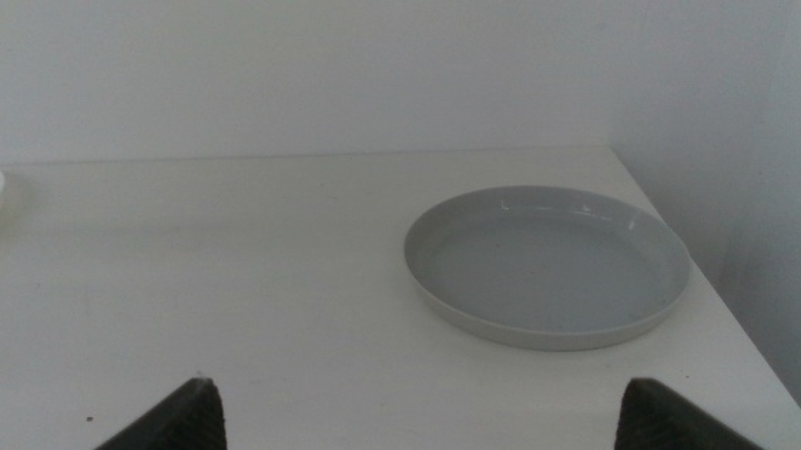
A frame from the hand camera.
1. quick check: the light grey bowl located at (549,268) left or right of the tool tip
Right
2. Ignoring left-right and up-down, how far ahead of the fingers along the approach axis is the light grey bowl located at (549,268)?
Roughly 308 mm
